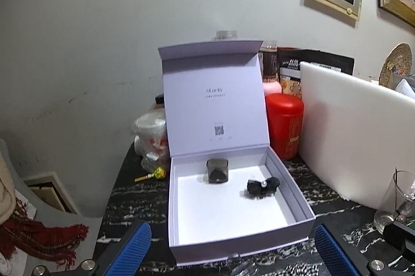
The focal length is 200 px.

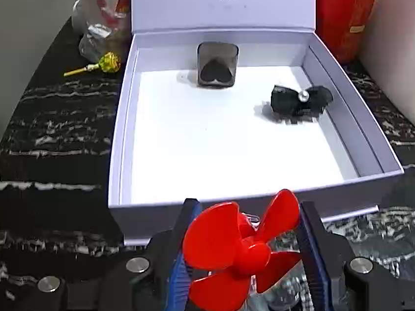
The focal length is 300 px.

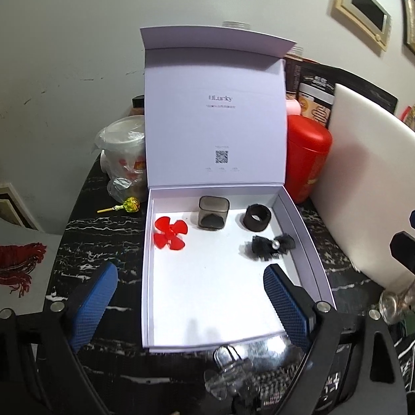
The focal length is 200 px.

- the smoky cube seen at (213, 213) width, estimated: 0.043 meters.
